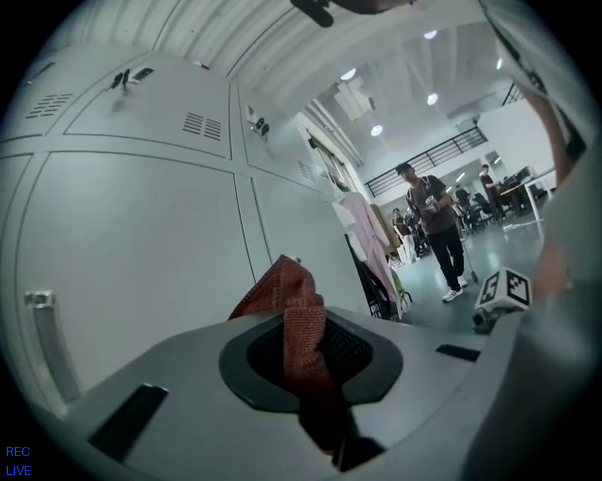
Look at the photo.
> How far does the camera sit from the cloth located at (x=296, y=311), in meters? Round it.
0.08 m
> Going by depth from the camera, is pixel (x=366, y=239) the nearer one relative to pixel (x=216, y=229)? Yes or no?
No
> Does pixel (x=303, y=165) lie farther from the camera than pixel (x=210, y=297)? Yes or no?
Yes
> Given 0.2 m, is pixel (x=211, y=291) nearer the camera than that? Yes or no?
Yes
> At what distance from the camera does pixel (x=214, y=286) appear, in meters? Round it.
0.13 m
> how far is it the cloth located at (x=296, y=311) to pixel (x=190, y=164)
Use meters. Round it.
0.21 m
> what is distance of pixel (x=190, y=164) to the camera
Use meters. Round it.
0.15 m
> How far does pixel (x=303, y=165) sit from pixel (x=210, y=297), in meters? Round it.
0.40 m
